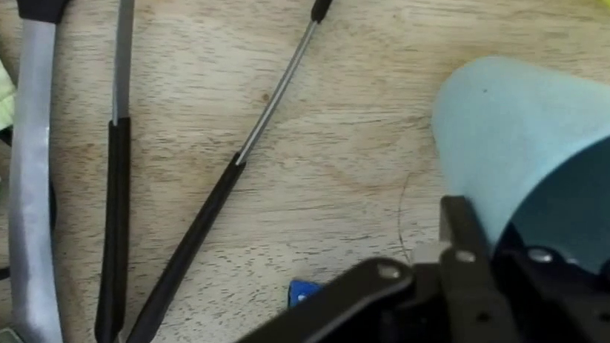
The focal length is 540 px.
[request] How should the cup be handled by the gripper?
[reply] It should be grasped gently but securely by its wall, so that it is neither crushed nor dropped.
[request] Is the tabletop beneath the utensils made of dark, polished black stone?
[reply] No, the tabletop has a pale, wood-grained surface.
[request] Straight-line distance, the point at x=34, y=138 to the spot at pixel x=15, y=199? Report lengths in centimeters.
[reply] approx. 2.9 centimeters
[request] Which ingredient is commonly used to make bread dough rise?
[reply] Yeast.
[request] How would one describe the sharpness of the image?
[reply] Somewhat soft, with limited fine detail.
